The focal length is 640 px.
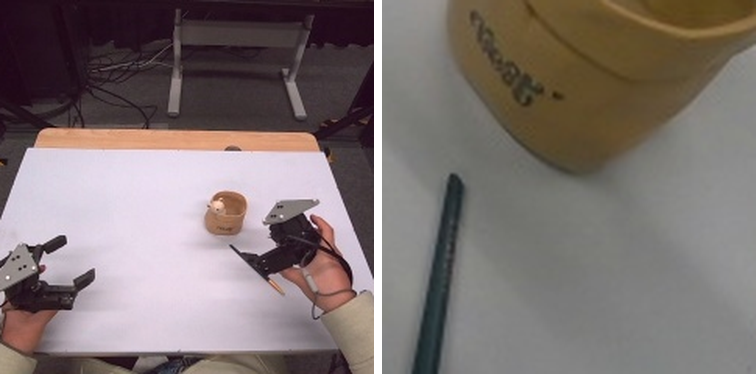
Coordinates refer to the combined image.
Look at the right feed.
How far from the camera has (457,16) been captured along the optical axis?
19.7 centimetres

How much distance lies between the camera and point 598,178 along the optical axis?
21.7 centimetres

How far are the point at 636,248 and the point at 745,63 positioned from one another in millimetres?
88

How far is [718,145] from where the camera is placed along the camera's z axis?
236 mm

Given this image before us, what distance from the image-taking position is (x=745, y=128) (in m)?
0.242

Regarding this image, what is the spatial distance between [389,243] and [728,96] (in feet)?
0.435

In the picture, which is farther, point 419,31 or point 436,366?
point 419,31

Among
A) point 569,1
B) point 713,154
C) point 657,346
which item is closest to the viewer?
point 569,1

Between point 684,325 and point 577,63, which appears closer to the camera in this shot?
point 577,63

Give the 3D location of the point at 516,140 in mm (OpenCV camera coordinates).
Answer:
(-18, -16, 213)

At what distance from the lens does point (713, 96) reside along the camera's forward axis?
243 millimetres

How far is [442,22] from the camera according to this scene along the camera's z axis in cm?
22.2

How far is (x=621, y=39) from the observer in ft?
0.488

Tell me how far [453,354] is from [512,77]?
0.081 meters

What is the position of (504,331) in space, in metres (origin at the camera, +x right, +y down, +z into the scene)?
(-0.019, 0.042, 0.189)

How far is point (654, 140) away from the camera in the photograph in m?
0.229

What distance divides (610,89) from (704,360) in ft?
0.296
